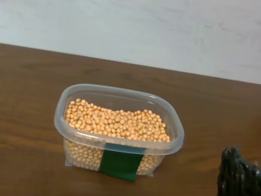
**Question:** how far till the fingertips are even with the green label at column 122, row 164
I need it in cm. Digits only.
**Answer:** 14.7

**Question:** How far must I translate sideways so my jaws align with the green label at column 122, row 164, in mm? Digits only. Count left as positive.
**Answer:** -28

